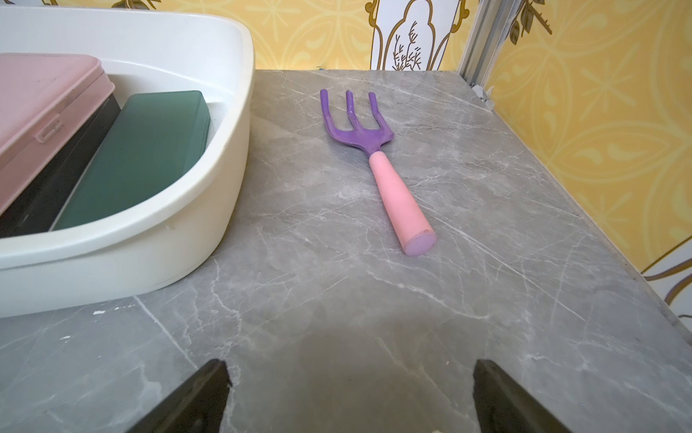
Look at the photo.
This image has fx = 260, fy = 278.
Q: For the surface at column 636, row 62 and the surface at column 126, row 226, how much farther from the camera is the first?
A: 16 cm
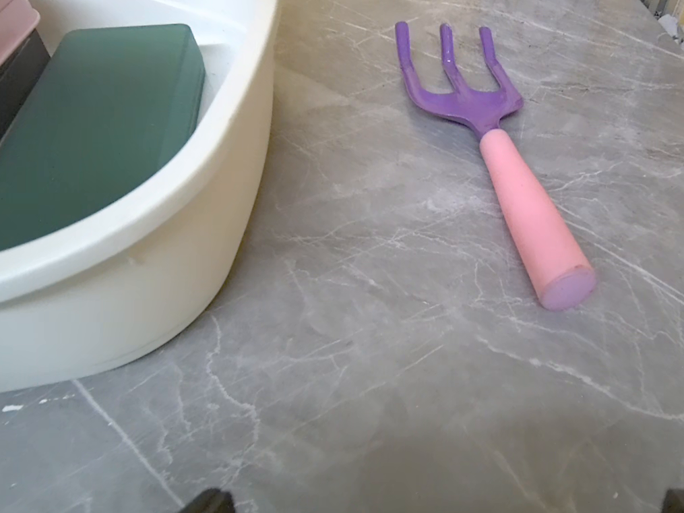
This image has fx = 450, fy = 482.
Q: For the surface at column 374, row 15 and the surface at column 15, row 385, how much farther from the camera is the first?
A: 19 cm
